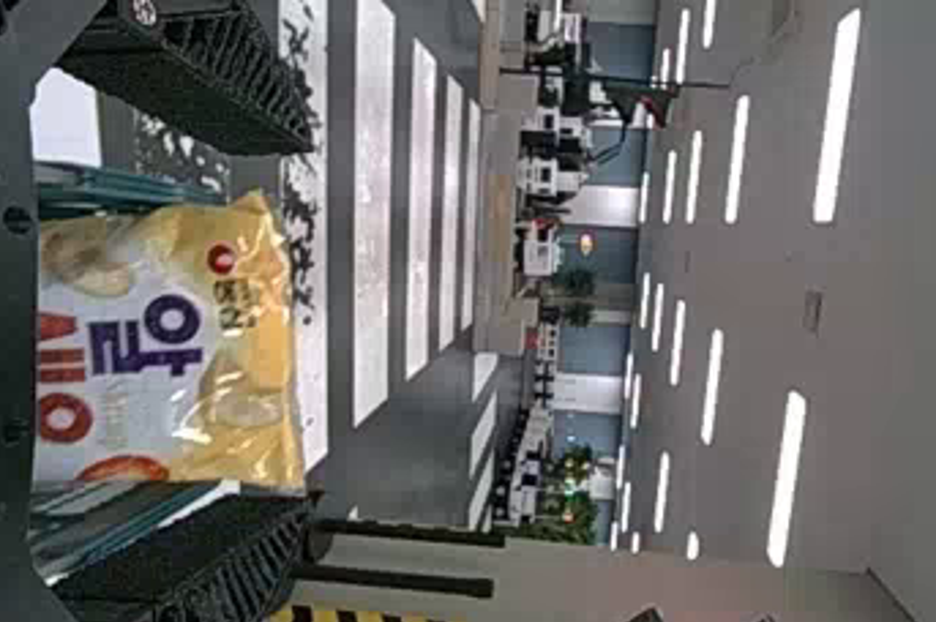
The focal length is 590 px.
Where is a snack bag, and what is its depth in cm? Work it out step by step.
Pixel: (165, 285)
Edge pixels: (169, 208), (169, 478)
Apparent size = 478 - 208 = 270 px
Real size ≈ 15.7 cm
Depth = focal length * real size / apparent size = 590 * 15.7 / 270 = 34.3 cm
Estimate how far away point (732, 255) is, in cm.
601.0
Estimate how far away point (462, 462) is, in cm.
649.4
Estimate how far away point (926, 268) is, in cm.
265.0
